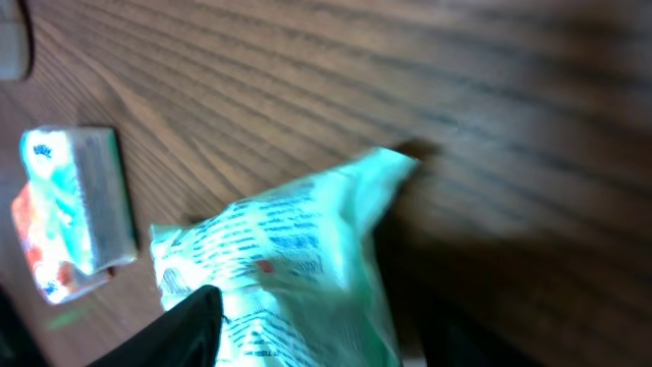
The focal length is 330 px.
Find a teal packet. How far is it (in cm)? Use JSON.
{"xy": [71, 157], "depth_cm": 15.8}
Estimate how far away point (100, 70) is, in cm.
17.2
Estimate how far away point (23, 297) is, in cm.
36.4
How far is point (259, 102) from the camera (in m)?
0.116
